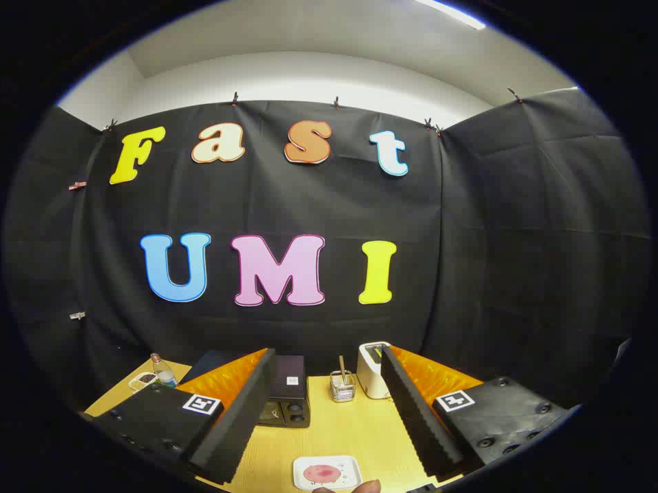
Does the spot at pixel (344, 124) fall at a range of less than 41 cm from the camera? no
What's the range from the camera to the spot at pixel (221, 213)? 75.6 cm
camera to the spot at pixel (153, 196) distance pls 68.7 cm
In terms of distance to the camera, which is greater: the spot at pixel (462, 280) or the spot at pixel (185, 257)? the spot at pixel (462, 280)
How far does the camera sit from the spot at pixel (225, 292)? 76.1 cm
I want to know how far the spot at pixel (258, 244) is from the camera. 78.8 cm
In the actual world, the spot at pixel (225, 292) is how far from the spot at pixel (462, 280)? 99.1 cm
